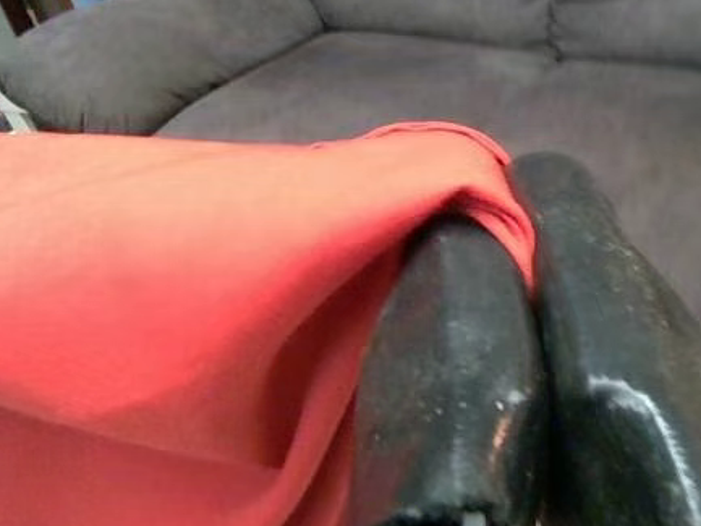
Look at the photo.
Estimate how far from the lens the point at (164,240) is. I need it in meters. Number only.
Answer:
0.077
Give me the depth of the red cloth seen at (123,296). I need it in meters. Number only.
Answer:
0.078
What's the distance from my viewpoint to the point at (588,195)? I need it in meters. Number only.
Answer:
0.074
